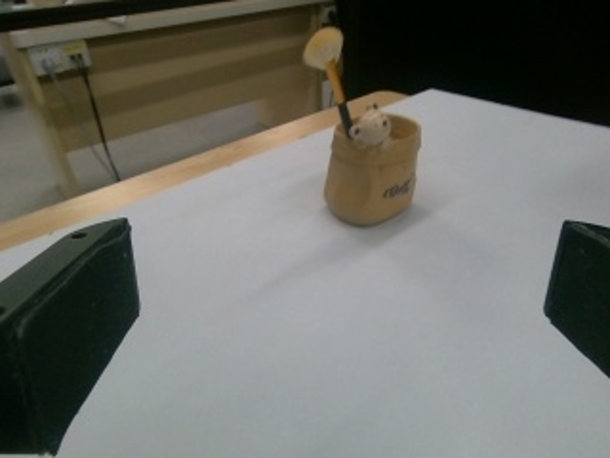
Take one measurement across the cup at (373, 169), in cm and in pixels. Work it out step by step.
True span ~ 7.4 cm
Endpoints: (331, 164), (414, 175)
Span in pixels = sqrt((414 - 331)**2 + (175 - 164)**2) = 84 px
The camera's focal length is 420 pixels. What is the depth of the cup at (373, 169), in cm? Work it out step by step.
Distance from the camera = focal length * true span / span in pixels = 420 * 7.4 / 84 = 37.0 cm
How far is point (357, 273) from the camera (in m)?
0.324
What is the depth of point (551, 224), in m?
0.362
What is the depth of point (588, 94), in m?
0.854
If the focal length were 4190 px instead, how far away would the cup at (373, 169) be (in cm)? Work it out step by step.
Distance from the camera = focal length * true span / span in pixels = 4190 * 7.4 / 84 = 369.1 cm
